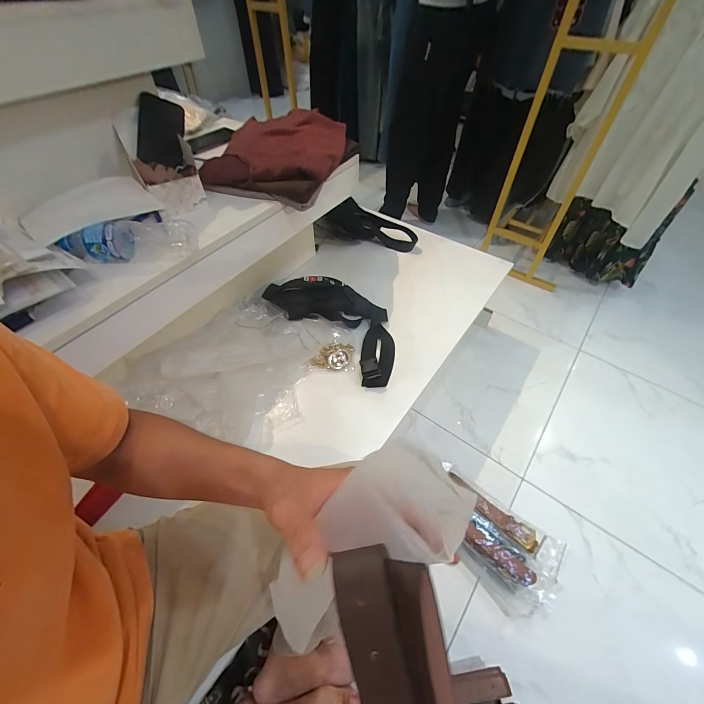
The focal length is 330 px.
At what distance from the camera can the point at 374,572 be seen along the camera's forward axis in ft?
0.533

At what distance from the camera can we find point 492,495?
892 mm

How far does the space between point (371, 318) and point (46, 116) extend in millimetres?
746

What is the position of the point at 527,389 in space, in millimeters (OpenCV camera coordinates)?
(594, 128, 1119)

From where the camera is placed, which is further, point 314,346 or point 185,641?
point 314,346

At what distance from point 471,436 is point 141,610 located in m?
0.876

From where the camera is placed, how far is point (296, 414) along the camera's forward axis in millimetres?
721

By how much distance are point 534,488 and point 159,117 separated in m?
1.282

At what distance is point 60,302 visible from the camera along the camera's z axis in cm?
52.3

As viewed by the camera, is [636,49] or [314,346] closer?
[314,346]

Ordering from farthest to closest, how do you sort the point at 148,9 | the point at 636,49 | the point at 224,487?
the point at 636,49, the point at 148,9, the point at 224,487

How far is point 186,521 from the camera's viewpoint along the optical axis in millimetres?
463

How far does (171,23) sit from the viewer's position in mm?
618

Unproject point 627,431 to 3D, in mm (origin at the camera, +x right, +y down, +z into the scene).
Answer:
(863, 250, 1037)

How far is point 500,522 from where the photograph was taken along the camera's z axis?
2.727 ft

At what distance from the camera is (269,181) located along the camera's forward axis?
0.706m

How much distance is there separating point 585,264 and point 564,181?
0.364 m

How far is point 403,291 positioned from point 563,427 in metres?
0.660

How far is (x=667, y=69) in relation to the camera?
0.963m

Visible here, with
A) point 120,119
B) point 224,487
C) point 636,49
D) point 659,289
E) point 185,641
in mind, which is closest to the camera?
point 224,487

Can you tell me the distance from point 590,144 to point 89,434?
164.3 centimetres

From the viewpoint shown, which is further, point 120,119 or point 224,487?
point 120,119

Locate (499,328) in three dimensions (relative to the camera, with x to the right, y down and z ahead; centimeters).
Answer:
(57.6, -9.0, 129.2)
